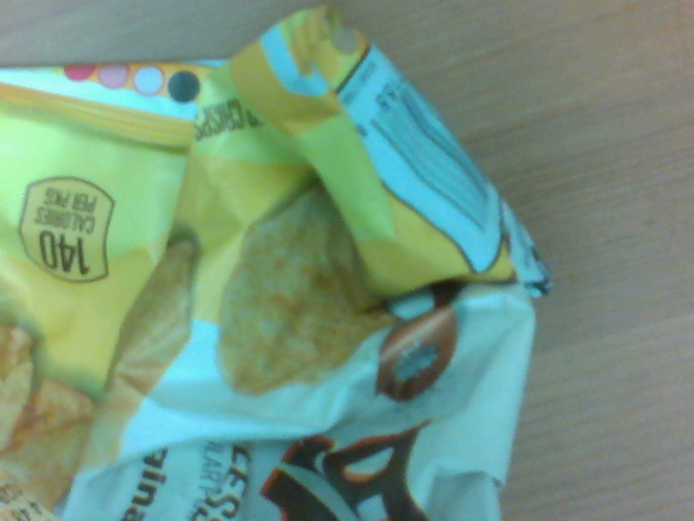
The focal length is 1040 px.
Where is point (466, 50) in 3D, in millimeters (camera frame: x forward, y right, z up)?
(164, 19, 33)

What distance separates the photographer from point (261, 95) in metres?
0.129

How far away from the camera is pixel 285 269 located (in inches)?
5.21

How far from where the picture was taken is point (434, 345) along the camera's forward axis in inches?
5.16

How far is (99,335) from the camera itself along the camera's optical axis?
15.2cm

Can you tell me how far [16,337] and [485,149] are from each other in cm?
7.8

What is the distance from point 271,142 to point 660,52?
7.0 centimetres

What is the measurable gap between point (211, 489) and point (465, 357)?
39 millimetres

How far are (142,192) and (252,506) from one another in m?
0.047

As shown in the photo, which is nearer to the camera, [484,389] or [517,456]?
[484,389]

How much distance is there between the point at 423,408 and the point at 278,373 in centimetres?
1.8

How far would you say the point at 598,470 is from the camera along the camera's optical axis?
18.6 cm

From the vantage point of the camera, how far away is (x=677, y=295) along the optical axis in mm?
178

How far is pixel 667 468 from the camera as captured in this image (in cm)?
18.7

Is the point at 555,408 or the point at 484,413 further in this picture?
the point at 555,408

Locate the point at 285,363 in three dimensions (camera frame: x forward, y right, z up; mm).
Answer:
(131, -8, -13)

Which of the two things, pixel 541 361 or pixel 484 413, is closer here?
pixel 484 413

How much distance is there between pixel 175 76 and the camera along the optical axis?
15.1 centimetres

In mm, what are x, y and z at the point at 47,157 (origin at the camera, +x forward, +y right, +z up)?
(152, -44, 15)

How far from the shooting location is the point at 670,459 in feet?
0.612
